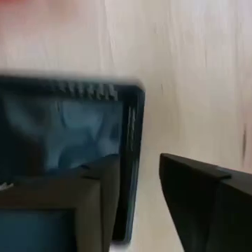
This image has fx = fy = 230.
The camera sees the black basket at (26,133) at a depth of 19.0 cm.
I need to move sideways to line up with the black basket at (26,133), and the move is 8.8 cm to the left.
